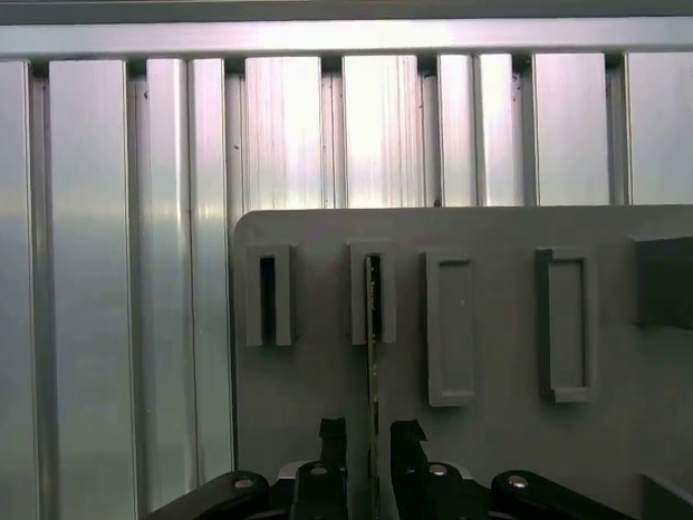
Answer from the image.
closest to cam between the grey tray block located at 387,302 and the spot at pixel 513,196?

grey tray block located at 387,302

What's the spatial distance between the grey tray block located at 387,302 and the spot at pixel 513,196? (in centimetres) A rough figure will do. Number only.

7

What is the direct line distance between the spot at pixel 465,299 and the spot at pixel 55,38? (in centimetres) A rough figure will do. Number only.

19

The spot at pixel 465,299 is how far from the camera? (in centimetres) A rough figure will do. Number only.

17

Work out how far the spot at pixel 96,487 is from the camera's viewpoint. (in centimetres) A rough figure will do. Number only.

17

Judge whether the spot at pixel 564,331 lies more than 8.5 centimetres away from the camera.

Yes.

depth of the spot at pixel 614,337
(in centimetres) A rough figure will do. Number only.

18

Give the depth of the spot at pixel 55,38 relative to the camera. (in centimetres) A rough figure will do. Number only.

18

